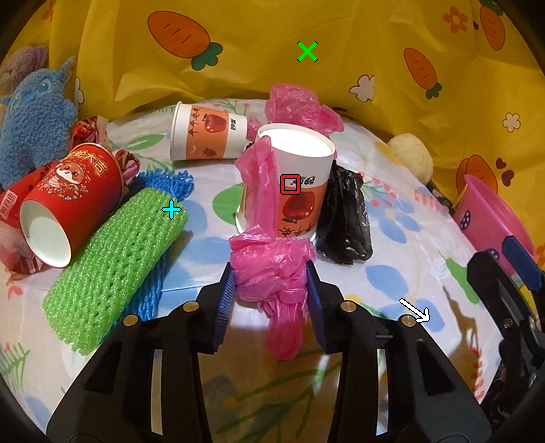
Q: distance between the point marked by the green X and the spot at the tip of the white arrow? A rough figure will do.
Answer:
40 centimeters.
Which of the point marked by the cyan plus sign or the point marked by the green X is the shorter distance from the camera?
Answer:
The point marked by the cyan plus sign.
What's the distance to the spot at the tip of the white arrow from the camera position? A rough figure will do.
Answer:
13 centimeters.
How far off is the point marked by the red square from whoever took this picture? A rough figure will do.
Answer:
12 centimeters.
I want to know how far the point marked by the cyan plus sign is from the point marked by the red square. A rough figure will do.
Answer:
8 centimeters.
